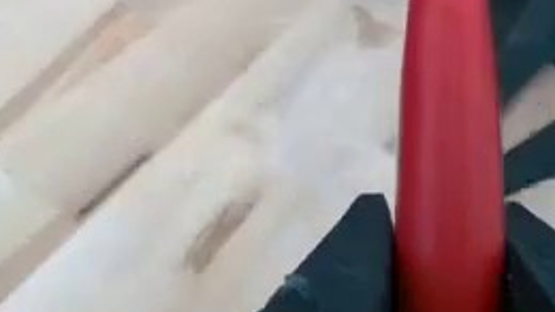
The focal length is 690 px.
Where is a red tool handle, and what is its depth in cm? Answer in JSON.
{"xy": [449, 189], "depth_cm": 8.7}
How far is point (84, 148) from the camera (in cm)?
26.3
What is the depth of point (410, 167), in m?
0.090
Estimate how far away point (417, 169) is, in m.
0.089
